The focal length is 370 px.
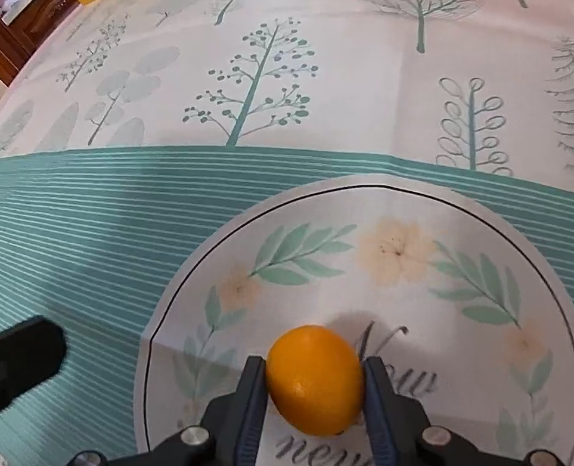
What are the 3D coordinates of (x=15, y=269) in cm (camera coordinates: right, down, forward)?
(-20.1, 2.0, 21.4)

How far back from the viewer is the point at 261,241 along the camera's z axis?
0.549ft

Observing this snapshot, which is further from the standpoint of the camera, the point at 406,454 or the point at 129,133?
the point at 129,133

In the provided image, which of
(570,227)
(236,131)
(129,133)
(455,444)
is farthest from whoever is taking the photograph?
(129,133)

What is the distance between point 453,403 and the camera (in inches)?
4.59

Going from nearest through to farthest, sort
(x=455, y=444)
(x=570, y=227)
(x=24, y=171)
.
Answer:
(x=455, y=444), (x=570, y=227), (x=24, y=171)

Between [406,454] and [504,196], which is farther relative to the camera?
[504,196]

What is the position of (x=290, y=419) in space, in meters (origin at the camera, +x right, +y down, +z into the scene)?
(0.000, 0.059, 0.105)

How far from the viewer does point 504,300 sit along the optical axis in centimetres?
12.8

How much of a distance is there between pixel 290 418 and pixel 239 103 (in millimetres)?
179

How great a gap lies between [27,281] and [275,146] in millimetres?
190

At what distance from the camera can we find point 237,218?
0.177 metres

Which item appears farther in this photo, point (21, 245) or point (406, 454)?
point (21, 245)

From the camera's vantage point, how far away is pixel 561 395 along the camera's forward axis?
0.104 metres

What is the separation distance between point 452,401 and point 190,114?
0.705 ft

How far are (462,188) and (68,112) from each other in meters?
0.321

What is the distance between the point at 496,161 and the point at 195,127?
17.1 cm

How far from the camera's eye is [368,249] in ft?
0.501

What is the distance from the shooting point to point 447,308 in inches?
5.24

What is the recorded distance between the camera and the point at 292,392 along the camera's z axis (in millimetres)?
102

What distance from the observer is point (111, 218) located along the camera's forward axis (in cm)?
20.1

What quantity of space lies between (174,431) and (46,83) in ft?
1.348

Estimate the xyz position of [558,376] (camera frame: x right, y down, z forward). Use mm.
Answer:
(109, 55, 108)
